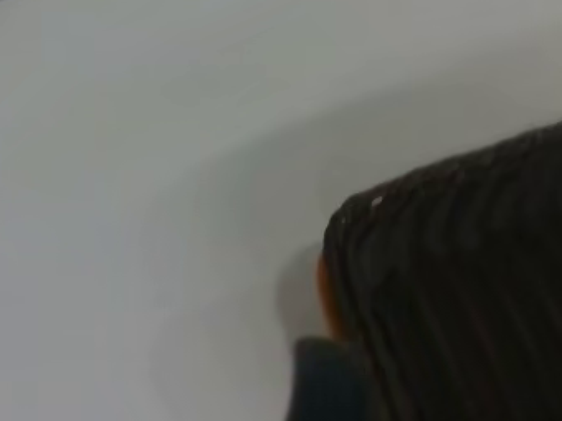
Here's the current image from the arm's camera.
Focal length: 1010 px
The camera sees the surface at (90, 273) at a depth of 66.6 centimetres.
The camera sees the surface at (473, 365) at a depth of 59.7 centimetres.
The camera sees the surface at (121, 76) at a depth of 70.5 centimetres.
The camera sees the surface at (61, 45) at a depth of 70.7 centimetres.
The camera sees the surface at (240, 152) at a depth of 69.9 centimetres.
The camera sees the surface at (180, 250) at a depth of 67.6 centimetres.
